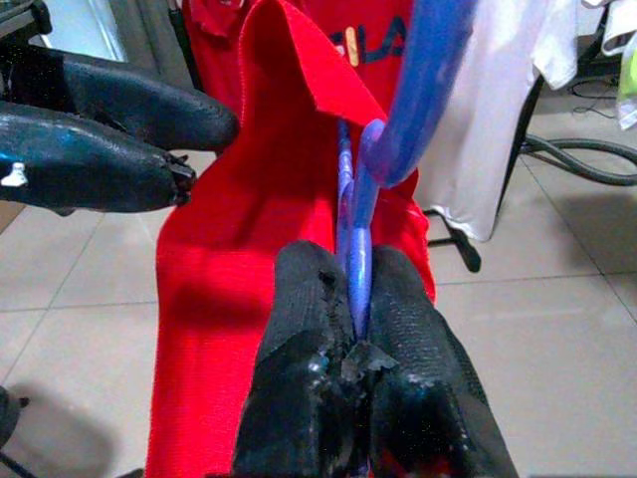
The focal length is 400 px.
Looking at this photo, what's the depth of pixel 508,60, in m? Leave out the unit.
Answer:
0.87
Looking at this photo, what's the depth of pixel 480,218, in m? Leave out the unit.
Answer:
1.14
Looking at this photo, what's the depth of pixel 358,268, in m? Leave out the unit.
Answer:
0.08
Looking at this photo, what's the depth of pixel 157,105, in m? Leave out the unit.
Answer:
0.16
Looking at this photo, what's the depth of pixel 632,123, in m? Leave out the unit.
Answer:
0.63
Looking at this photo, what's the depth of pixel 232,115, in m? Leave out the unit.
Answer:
0.16
